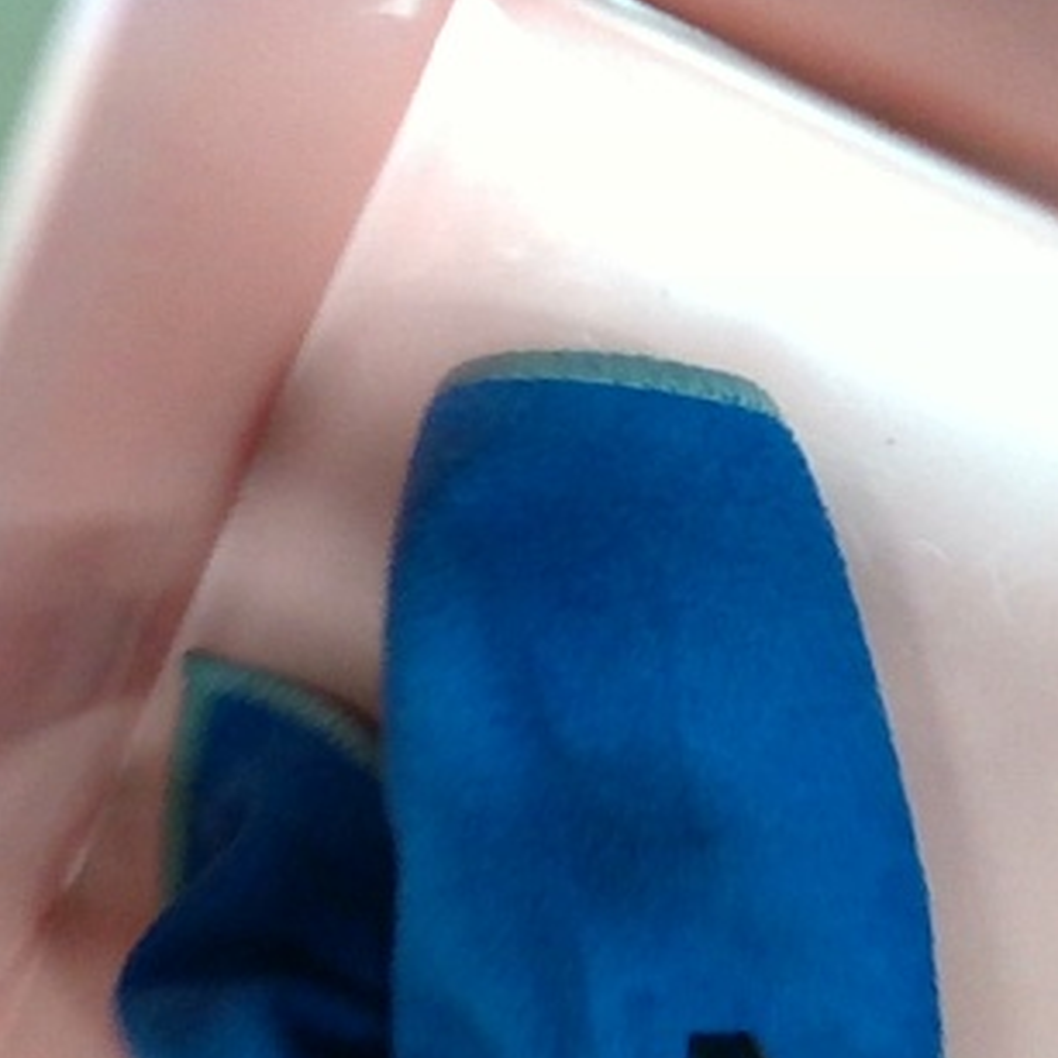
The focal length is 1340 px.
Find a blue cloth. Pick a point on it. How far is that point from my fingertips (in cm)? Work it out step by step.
Where the fingertips would meet: at (299, 1052), depth ≈ 16.4 cm
Blue cloth: at (435, 959), depth ≈ 19.0 cm
Ahead = object depth − fingertip depth = 19.0 − 16.4 = 2.6 cm
Right of the fingertips ≈ 1.8 cm
Down from the fingertips ≈ -0.4 cm
Total distance = √(ahead² + right² + down²) = √(2.6² + 1.8² + (-0.4)²) = 3.2 cm
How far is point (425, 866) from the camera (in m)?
0.19
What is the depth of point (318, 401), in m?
0.23
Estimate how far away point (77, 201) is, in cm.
14.3
